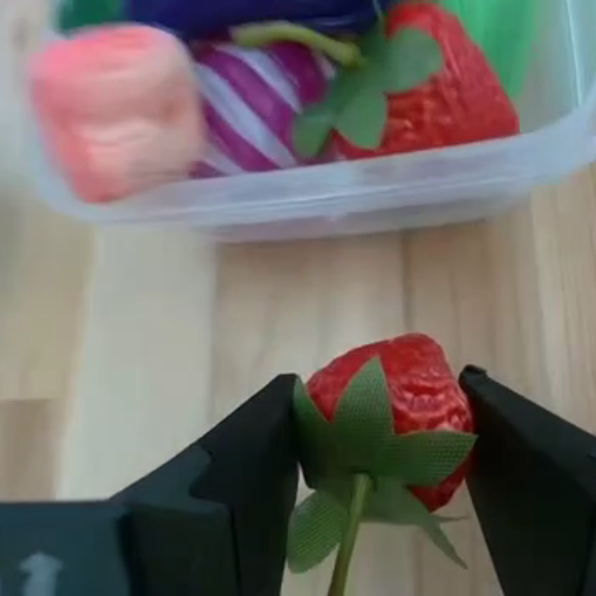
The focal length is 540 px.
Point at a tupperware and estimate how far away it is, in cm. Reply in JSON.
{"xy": [570, 141], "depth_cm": 8.8}
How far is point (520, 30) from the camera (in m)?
0.115
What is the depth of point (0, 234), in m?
0.180
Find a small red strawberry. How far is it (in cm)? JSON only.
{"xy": [398, 396], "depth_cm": 8.7}
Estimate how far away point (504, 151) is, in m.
0.089
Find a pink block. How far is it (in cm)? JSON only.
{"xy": [115, 108], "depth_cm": 8.9}
